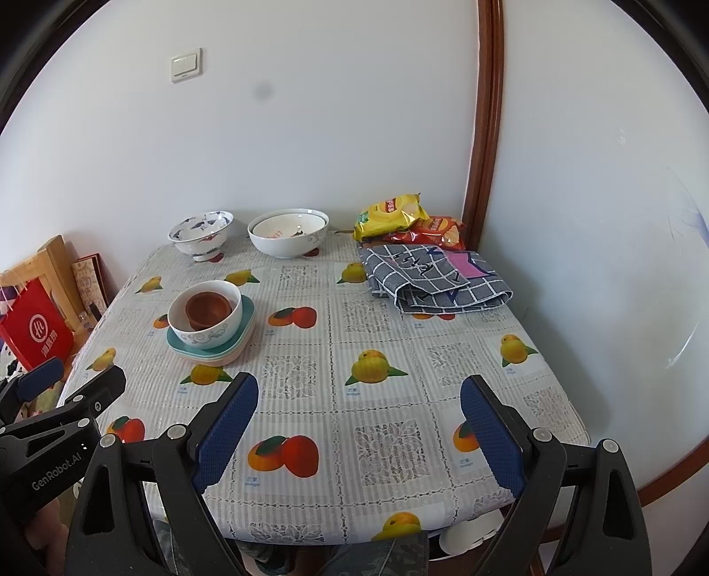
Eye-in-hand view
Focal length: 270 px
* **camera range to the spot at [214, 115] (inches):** 20.0
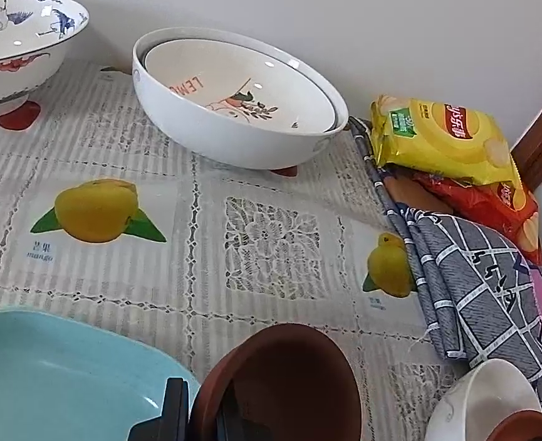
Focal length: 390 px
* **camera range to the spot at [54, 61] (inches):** 10.1
